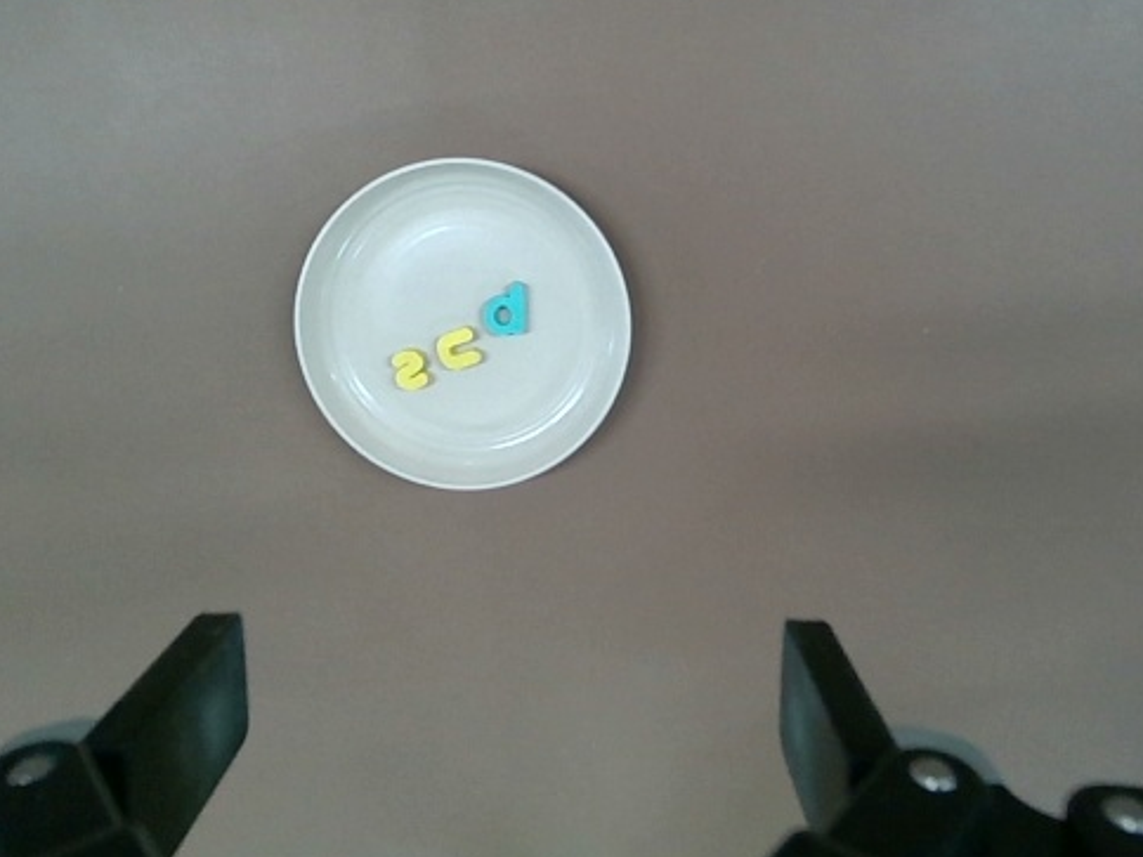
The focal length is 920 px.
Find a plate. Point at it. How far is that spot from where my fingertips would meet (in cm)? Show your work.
Where the fingertips would meet: at (522, 640), depth ≈ 16.4 cm
Plate: at (464, 298), depth ≈ 55.5 cm
Ahead = object depth - fingertip depth = 55.5 - 16.4 = 39.1 cm
Right of the fingertips ≈ -6.1 cm
Down from the fingertips ≈ -6.6 cm
Straight-line distance = sqrt(ahead^2 + right^2 + down^2) = sqrt(39.1^2 + (-6.1)^2 + (-6.6)^2) = 40.1 cm
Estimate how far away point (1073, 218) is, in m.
0.539
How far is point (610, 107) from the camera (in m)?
0.538
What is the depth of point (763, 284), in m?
0.552
